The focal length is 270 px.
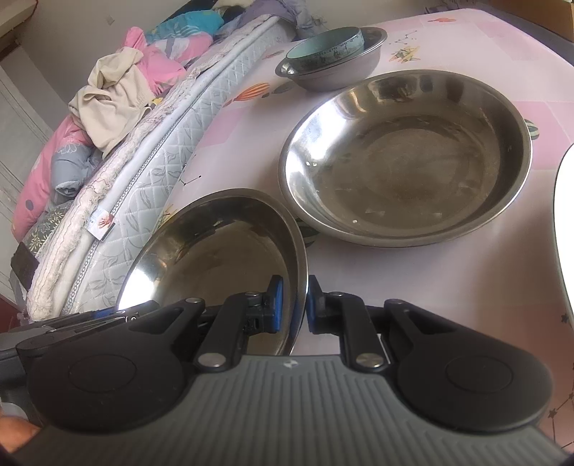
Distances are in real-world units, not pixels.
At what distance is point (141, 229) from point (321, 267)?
54.3cm

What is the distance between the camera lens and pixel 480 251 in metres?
0.132

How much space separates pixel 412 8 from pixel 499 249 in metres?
1.869

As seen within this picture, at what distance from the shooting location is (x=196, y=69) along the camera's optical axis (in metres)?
0.753

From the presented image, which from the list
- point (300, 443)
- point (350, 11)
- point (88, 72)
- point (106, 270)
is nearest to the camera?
point (300, 443)

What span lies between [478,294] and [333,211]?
0.116 meters

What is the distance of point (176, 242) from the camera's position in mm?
201

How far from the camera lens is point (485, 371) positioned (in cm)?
4.2

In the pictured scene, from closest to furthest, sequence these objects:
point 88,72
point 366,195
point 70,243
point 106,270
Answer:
point 366,195 → point 70,243 → point 106,270 → point 88,72

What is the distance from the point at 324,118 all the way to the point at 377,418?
0.244 metres

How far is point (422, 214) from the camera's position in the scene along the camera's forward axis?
6.50 inches

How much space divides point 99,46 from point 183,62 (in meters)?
1.897

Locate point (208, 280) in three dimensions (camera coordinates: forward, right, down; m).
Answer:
(0.188, -0.060, 0.045)

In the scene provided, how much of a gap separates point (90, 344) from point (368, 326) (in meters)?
0.077

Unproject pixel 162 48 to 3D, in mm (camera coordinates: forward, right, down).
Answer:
(893, -557, -746)

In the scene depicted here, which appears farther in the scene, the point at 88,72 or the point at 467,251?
the point at 88,72

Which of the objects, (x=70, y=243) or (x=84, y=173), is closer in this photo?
(x=70, y=243)

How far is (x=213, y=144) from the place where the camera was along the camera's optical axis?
1.248ft

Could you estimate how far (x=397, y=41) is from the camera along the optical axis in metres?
0.357

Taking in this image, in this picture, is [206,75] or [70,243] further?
[206,75]

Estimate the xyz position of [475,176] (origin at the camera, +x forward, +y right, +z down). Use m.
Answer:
(0.157, 0.132, -0.031)

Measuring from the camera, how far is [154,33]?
4.196 feet

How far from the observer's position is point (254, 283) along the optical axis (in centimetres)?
16.3
